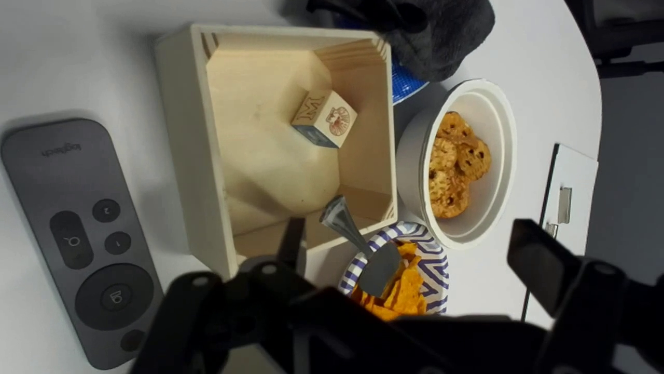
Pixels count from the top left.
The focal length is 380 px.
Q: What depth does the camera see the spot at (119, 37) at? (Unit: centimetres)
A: Approximately 20.5 centimetres.
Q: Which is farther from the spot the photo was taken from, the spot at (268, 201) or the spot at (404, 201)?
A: The spot at (404, 201).
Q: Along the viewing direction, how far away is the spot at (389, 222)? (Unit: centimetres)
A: Approximately 27.5 centimetres.
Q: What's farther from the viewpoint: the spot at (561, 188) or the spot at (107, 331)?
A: The spot at (561, 188).
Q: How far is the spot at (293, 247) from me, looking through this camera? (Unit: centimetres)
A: Approximately 13.1 centimetres.
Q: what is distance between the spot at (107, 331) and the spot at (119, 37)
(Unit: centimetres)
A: Approximately 16.3 centimetres.
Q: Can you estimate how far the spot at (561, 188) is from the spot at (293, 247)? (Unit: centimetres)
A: Approximately 60.9 centimetres.
